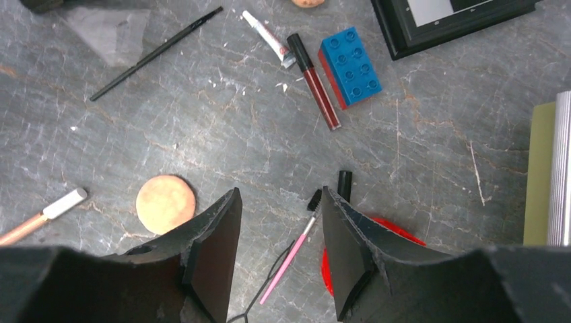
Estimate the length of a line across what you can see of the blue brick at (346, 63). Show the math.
Real span ≈ 6.3 cm
Opposite edges: (334, 35), (363, 100)
Apparent span = sqrt((363 - 334)^2 + (100 - 35)^2) = 71 px
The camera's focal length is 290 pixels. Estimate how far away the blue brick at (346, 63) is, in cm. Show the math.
Depth = focal length * real span / apparent span = 290 * 6.3 / 71 = 25.7 cm
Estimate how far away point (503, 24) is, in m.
0.301
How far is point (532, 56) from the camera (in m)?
0.302
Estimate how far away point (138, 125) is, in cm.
29.9
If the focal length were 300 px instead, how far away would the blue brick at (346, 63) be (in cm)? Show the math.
Depth = focal length * real span / apparent span = 300 * 6.3 / 71 = 26.6 cm
